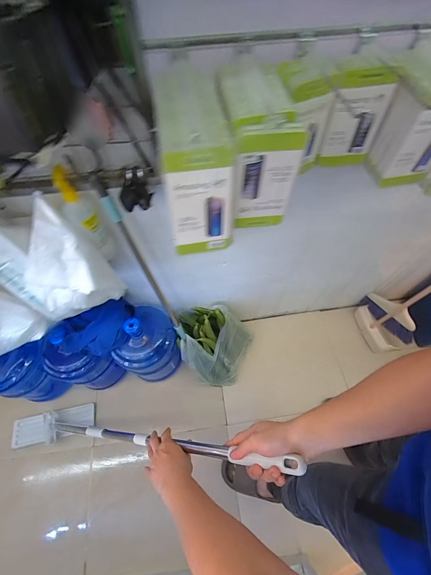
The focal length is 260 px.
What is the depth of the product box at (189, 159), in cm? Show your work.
Edge pixels: (187, 62), (206, 252)
Real span ≈ 29.9 cm
Span in pixels = √((206 − 187)² + (252 − 62)²) = 191 px
Distance from the camera = focal length × real span ÷ span in pixels = 260 × 29.9 ÷ 191 = 40.7 cm
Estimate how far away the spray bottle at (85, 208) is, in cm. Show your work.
Edge pixels: (51, 175), (115, 253)
Real span ≈ 22.9 cm
Span in pixels = √((115 − 51)² + (253 − 175)²) = 101 px
Distance from the camera = focal length × real span ÷ span in pixels = 260 × 22.9 ÷ 101 = 59.0 cm
